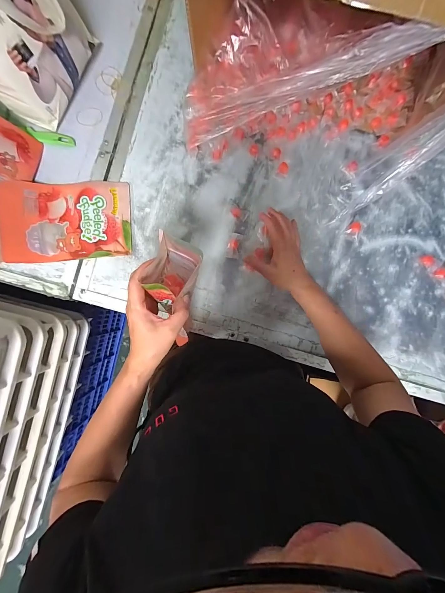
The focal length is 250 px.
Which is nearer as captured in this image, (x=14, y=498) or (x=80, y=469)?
(x=80, y=469)

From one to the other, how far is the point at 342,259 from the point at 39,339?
65.6cm

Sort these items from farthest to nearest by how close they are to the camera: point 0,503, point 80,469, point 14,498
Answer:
point 14,498, point 0,503, point 80,469

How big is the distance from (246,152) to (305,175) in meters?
0.138

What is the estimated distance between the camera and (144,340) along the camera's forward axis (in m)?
0.343

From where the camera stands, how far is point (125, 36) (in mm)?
541

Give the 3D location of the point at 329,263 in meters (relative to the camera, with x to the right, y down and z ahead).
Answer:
(0.230, -0.071, 0.536)

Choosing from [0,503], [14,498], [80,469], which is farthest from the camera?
[14,498]

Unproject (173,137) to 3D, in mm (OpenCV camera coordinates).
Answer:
(-107, -344, 542)

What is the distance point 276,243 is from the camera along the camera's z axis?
47.7cm

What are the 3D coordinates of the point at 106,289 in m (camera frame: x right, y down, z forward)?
(-0.249, -0.015, 0.540)

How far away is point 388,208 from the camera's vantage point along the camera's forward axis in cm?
54.2

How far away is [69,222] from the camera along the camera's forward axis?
0.530 meters

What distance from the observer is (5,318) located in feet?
1.585

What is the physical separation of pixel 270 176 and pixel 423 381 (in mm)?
549

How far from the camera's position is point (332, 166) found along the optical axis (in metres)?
0.540

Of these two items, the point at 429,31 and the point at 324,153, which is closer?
the point at 429,31

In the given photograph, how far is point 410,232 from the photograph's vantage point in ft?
1.777

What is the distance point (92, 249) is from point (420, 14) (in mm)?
649

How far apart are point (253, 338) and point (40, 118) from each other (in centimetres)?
61.5

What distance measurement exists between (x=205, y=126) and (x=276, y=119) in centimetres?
15.1

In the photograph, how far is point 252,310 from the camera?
532mm
